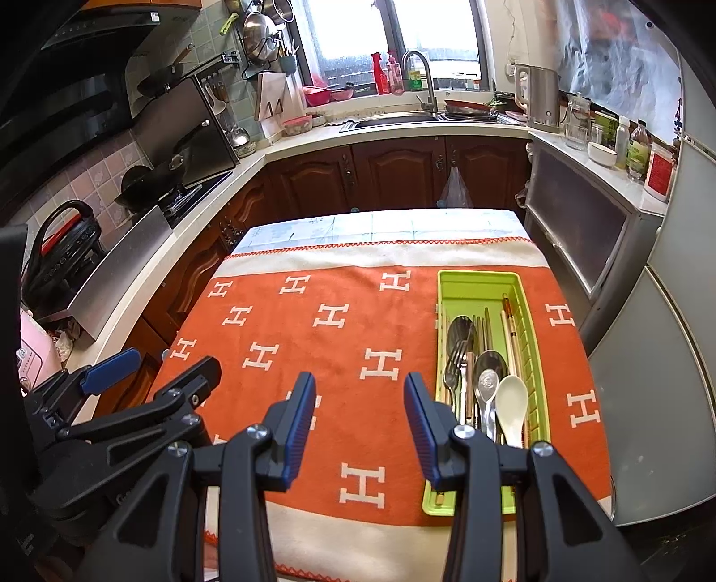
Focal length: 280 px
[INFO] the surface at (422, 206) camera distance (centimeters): 108.0
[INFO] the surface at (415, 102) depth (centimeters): 113.9
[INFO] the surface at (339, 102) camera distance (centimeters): 119.1
